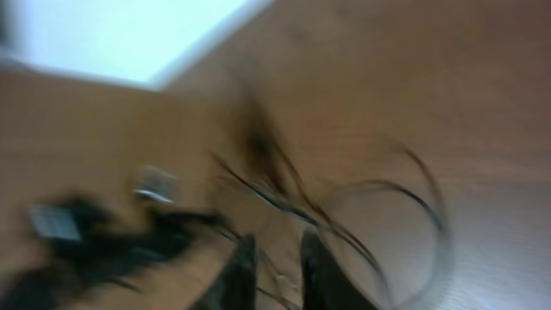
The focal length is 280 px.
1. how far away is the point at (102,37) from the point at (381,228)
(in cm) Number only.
73.1
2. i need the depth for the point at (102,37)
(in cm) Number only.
66.2
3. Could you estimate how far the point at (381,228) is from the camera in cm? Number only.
33.3
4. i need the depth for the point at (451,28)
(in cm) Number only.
28.1
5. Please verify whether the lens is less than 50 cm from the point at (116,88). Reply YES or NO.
NO.
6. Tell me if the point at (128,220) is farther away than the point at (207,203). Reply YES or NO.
YES.
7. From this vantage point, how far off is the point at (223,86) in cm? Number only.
60.0
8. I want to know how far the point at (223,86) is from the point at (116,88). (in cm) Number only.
54.3
